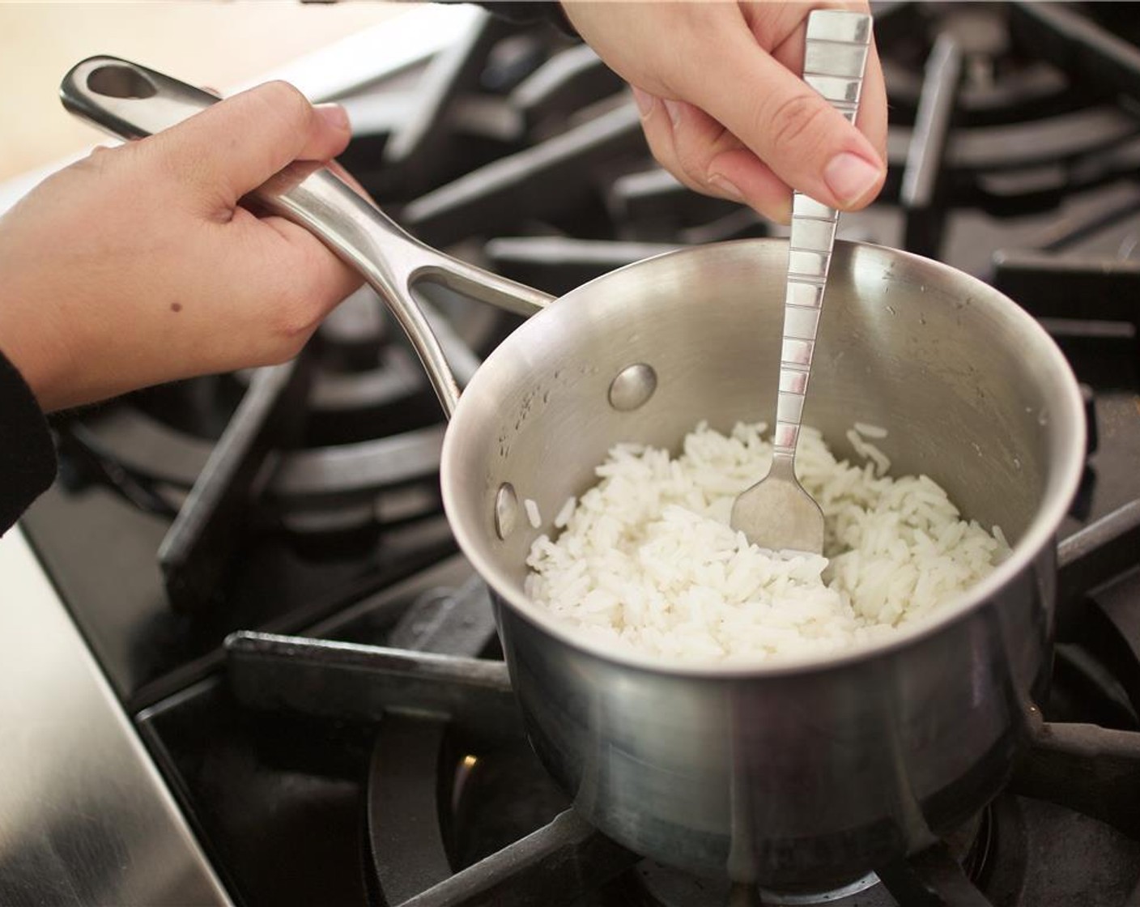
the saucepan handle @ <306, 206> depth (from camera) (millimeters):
527
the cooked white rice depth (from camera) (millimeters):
480
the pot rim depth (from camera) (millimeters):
374
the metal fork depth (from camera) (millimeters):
473
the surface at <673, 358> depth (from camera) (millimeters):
522
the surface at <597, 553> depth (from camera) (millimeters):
504
